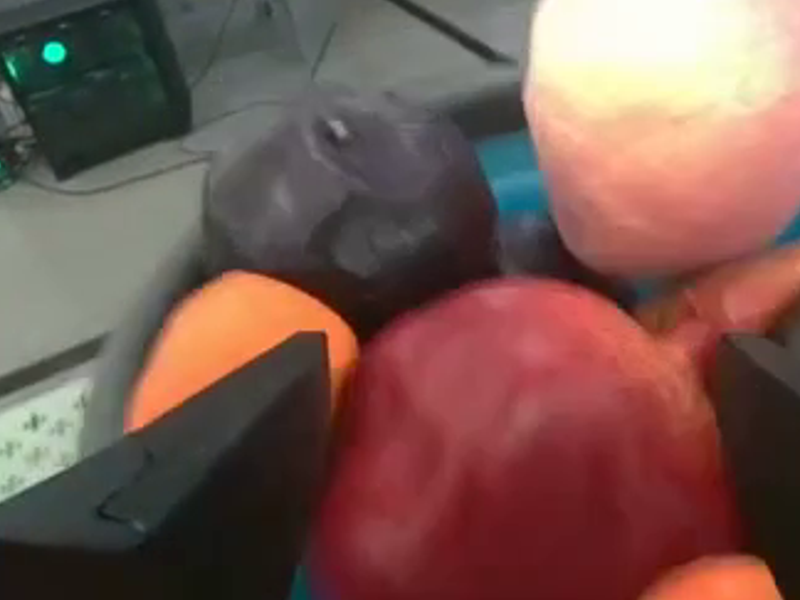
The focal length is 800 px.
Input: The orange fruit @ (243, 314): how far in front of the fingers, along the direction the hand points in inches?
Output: Close to 1.1 inches.
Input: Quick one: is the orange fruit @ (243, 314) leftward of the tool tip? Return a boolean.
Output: True
